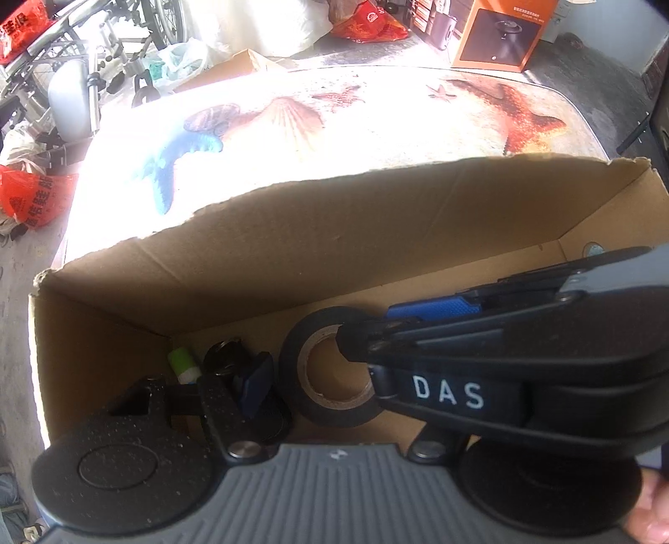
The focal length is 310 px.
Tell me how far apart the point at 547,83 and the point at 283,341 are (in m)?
1.620

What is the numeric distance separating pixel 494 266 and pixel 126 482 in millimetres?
228

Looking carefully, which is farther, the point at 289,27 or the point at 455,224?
the point at 289,27

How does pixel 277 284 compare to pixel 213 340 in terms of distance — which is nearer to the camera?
pixel 277 284

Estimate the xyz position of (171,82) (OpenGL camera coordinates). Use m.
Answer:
(-0.555, 0.658, -0.769)

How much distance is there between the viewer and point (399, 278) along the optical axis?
0.191 metres

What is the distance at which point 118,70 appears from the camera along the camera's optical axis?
0.892 m

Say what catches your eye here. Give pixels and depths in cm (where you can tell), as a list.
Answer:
- wheelchair (70,96)
- small green-and-white cylinder (183,364): 16.1 cm
- black tape roll (292,359): 16.6 cm
- open cardboard box (292,234)
- orange carton (501,37): 81.0 cm

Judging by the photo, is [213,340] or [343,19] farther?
[343,19]

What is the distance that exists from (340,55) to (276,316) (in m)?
1.170

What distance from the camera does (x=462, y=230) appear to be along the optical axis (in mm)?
146

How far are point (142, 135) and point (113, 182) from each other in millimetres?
51

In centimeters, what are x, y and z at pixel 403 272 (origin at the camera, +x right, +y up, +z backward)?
(3.7, 0.6, -18.1)

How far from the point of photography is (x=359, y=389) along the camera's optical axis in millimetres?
171

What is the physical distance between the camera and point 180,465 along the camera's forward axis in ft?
0.162

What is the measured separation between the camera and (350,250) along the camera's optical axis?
133mm

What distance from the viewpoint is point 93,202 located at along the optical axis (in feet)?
0.640

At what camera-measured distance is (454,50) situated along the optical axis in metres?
0.899
